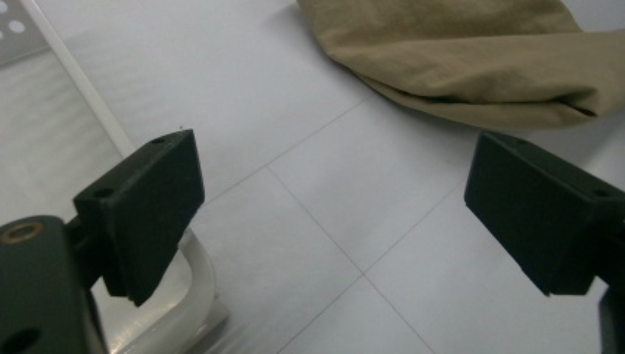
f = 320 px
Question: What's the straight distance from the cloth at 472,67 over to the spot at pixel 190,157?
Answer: Approximately 0.187 m.

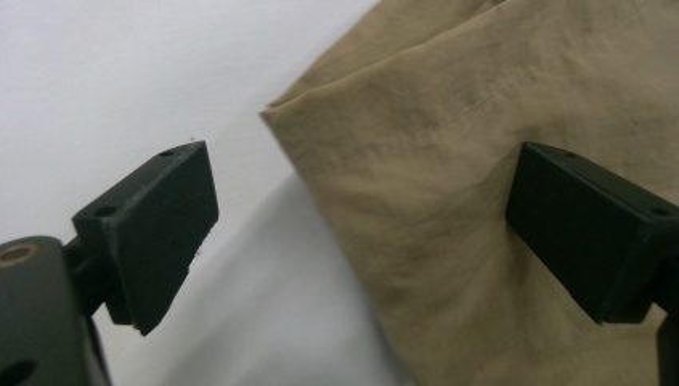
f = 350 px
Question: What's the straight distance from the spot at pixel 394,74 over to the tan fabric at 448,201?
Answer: Approximately 0.038 m.

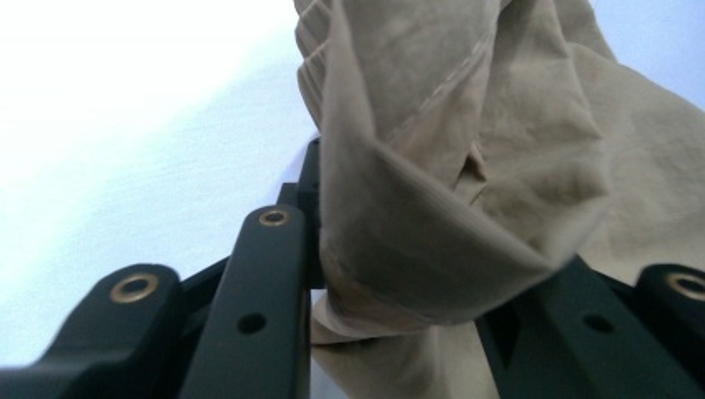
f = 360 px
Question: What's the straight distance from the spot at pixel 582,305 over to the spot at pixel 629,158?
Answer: Approximately 0.191 m.

